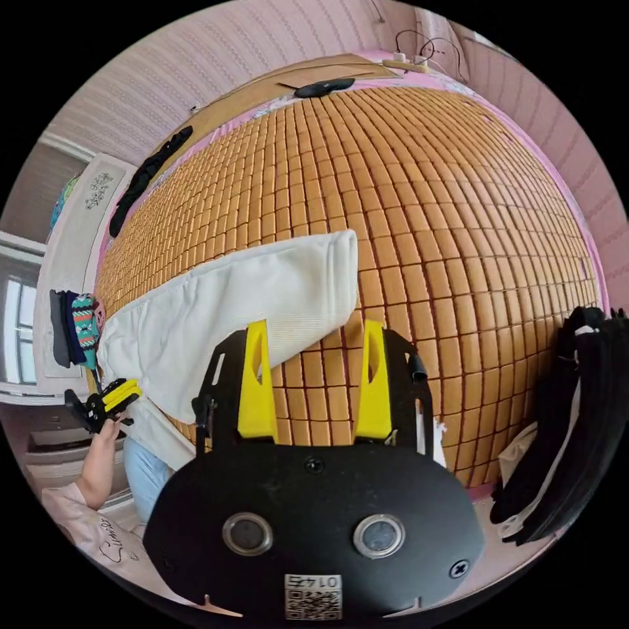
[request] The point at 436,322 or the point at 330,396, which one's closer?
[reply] The point at 436,322.
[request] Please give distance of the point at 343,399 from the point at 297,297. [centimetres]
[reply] Roughly 11.2 centimetres.
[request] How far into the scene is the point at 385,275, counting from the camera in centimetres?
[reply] Roughly 17.0 centimetres.
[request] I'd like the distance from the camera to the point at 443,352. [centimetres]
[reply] Roughly 14.6 centimetres.
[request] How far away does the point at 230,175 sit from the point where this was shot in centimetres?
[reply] Roughly 26.9 centimetres.
